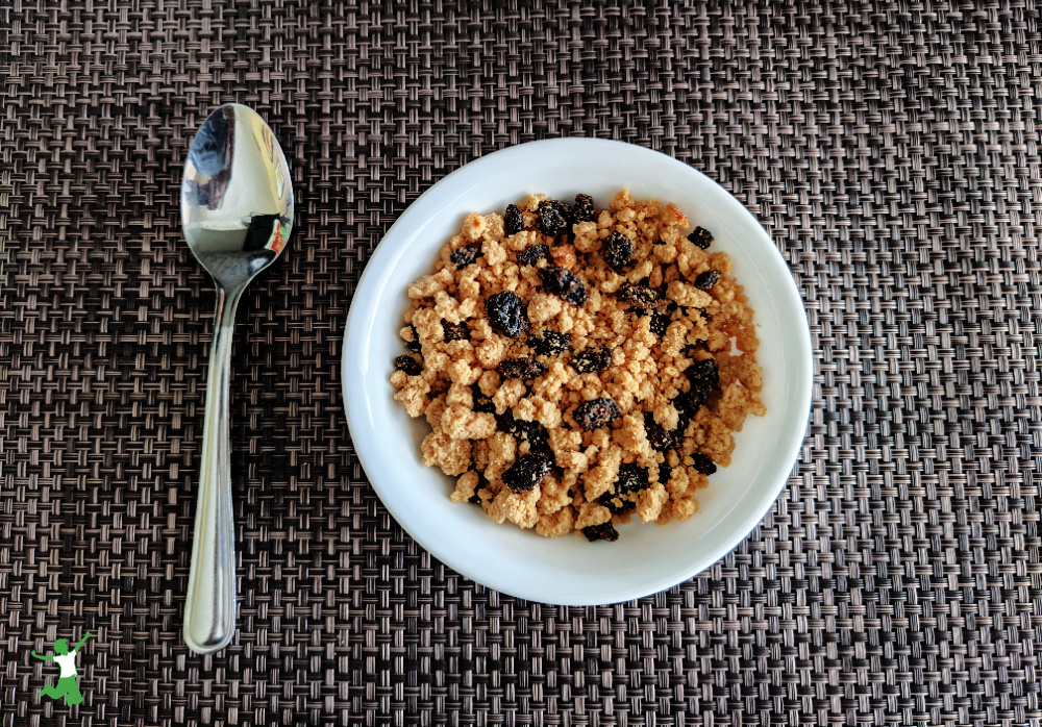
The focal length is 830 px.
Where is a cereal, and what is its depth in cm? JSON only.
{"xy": [578, 362], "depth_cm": 25.0}
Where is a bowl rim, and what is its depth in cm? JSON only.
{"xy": [416, 232], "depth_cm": 25.0}
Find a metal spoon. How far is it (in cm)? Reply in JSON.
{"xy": [231, 257], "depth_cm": 28.3}
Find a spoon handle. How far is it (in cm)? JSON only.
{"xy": [216, 504], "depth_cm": 27.5}
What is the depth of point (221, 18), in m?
0.304
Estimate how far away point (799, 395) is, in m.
0.245
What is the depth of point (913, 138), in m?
0.301
